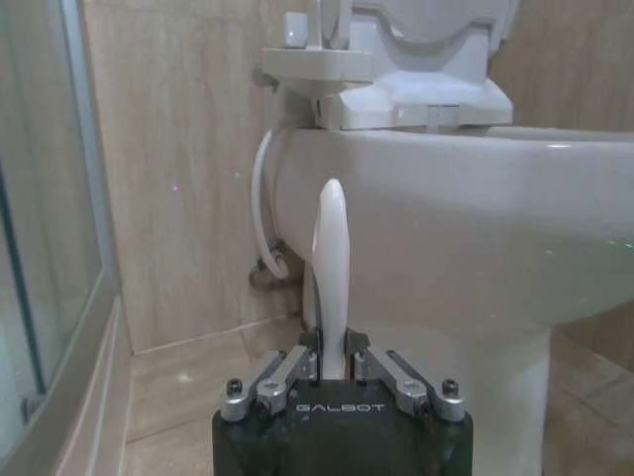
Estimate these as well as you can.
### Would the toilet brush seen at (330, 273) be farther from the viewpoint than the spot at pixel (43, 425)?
No

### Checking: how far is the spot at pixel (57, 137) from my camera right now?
Approx. 51.6 cm

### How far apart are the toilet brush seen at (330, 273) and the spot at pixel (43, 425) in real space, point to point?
Approx. 33.0 cm

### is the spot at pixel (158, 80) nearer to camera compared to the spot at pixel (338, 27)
No

